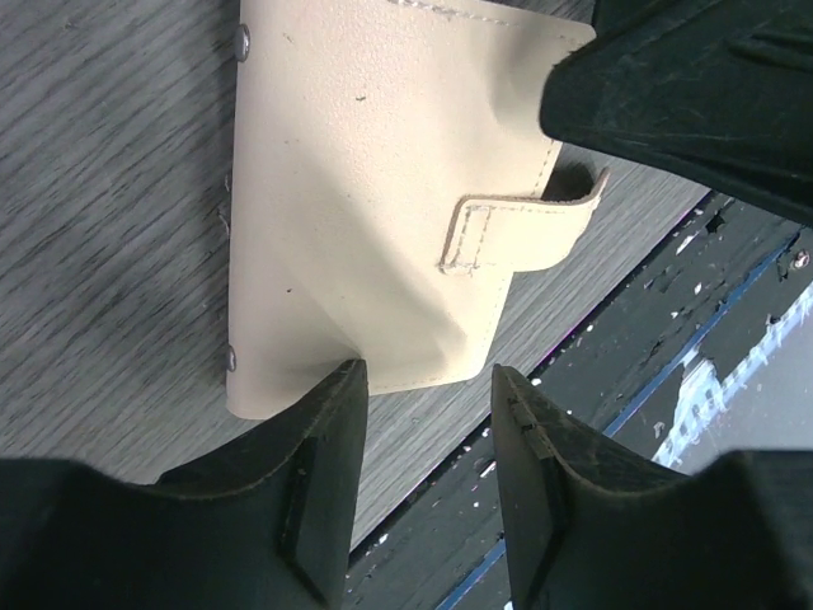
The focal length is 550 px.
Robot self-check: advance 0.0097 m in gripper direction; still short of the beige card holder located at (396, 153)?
Yes

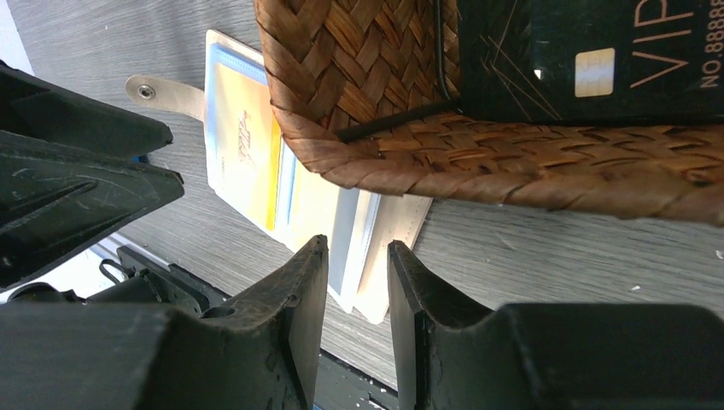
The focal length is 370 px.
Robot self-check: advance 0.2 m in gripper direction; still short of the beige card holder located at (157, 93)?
No

